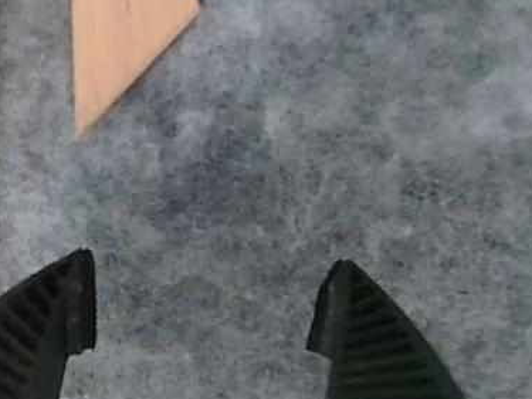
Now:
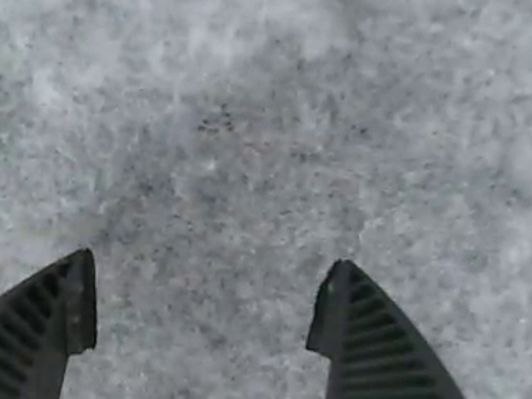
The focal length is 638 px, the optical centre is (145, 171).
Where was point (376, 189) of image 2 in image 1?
out of view
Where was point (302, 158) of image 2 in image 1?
[497, 246]
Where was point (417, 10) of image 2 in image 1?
out of view
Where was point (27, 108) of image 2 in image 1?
[247, 132]
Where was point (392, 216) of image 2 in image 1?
out of view
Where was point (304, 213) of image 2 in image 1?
[483, 300]
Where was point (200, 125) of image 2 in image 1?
[409, 190]
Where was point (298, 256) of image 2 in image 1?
[466, 340]
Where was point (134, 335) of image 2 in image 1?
[288, 379]
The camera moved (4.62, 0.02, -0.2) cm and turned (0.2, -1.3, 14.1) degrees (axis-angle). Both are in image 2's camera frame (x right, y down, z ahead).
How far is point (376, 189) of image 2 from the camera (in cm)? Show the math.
Same point in image 1: out of view, so can't triangulate
Depth ≈ 13.9 cm
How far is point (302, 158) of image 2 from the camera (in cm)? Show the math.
Same point in image 1: (497, 246)
Lens distortion: small
Without the rotation = (497, 246) rotated by (-0.2, 1.3, -14.1) degrees = (524, 158)
Parallax in x = 524 - 302 = 222 px
Pixels from centre = 524 - 145 = 379 px
Depth = (focal length * move right - pixels from centre * move ahead) / parallax = (638 * 4.62 - 379 * (-0.2)) / 222 = (2947.56 - (-75.8)) / 222 = 3023.36 / 222 = 13.6 cm
